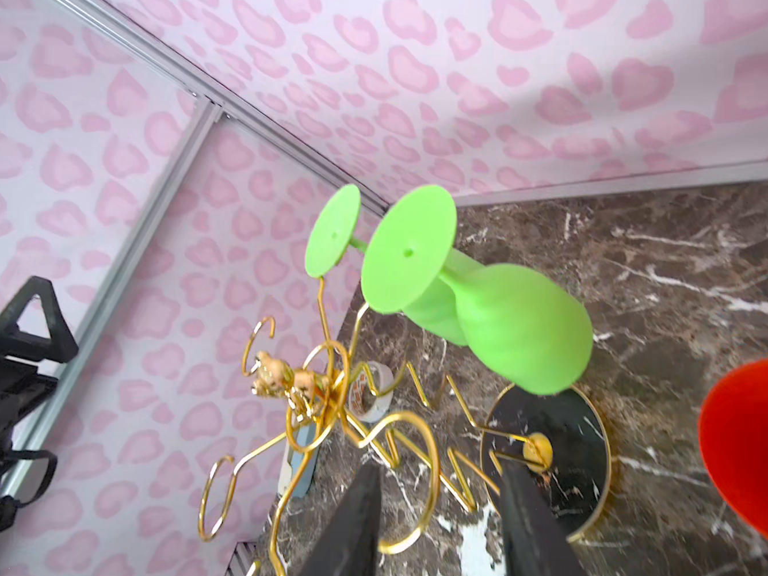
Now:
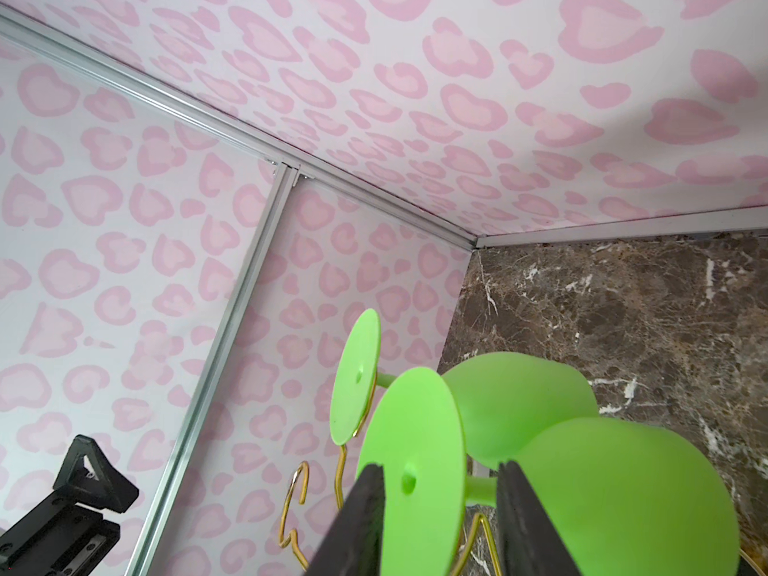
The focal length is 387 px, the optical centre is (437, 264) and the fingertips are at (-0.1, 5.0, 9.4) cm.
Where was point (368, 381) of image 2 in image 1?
[344, 239]
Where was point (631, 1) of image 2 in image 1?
[536, 8]
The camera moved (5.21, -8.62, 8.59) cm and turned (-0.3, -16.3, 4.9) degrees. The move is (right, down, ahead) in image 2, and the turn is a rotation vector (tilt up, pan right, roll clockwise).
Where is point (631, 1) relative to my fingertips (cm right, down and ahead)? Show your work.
Same point in image 1: (536, 8)
Lens distortion: small, but non-square pixels can throw off triangulation
Depth by eye ≈ 23.3 cm
Right of the camera ≈ 11.7 cm
Down from the camera ≈ -14.8 cm
Offset = (right, down, depth) − fingertips = (11.7, -14.8, 23.3) − (-0.1, 5.0, 9.4) = (11.8, -19.8, 13.9) cm
Is that point where the fingertips would close? no
